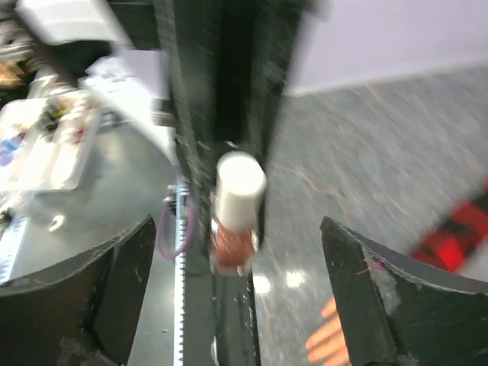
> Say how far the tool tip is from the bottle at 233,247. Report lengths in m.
0.020
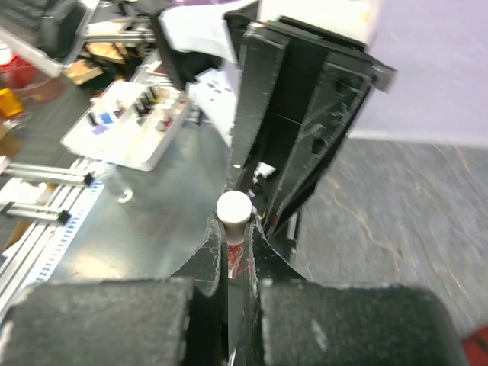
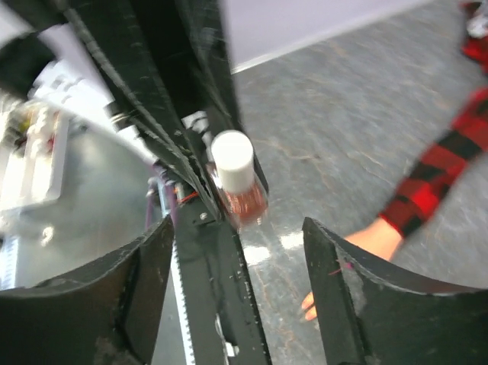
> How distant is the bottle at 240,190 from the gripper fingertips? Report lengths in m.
0.021
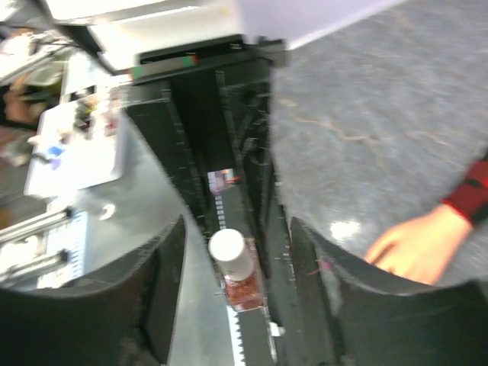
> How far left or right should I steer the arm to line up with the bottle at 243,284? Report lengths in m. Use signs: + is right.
+0.002
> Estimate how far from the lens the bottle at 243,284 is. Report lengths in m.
0.153
